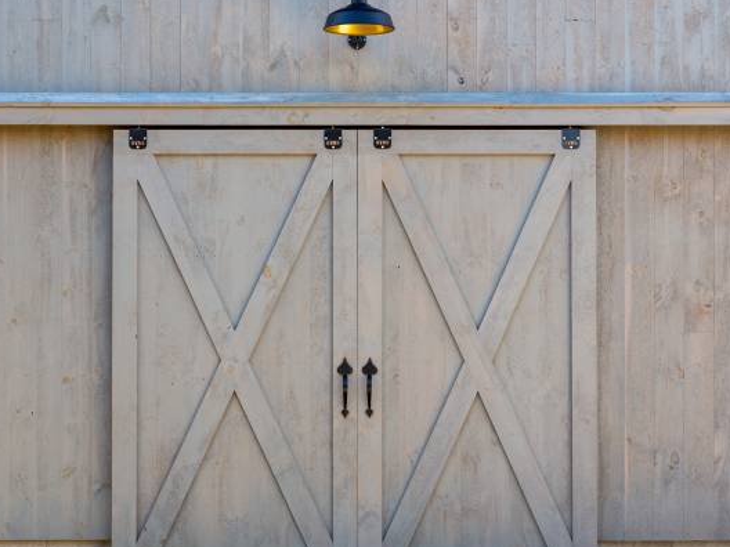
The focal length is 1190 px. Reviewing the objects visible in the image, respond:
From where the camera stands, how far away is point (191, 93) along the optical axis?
7.11 meters

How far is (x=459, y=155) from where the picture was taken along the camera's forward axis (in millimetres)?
7158

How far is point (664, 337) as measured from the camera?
7.19 meters

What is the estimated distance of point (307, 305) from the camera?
23.4ft

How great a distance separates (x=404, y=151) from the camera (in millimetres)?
7121

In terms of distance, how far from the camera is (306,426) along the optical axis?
7.12 metres

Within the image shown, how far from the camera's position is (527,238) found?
23.4 feet

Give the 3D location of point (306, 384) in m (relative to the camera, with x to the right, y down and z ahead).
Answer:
(-0.35, 0.67, 7.12)

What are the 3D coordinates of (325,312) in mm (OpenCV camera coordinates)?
(-237, 237, 7136)

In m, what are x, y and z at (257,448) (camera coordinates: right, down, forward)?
(-0.64, 1.05, 7.12)

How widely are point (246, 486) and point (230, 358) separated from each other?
777 millimetres

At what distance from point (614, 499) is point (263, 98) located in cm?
320

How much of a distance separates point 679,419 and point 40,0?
15.1ft

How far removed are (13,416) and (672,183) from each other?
166 inches

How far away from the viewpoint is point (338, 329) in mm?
7105

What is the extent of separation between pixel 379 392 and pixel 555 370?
1.06 metres

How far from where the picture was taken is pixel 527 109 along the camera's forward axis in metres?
7.08

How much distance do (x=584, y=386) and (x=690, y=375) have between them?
0.66m
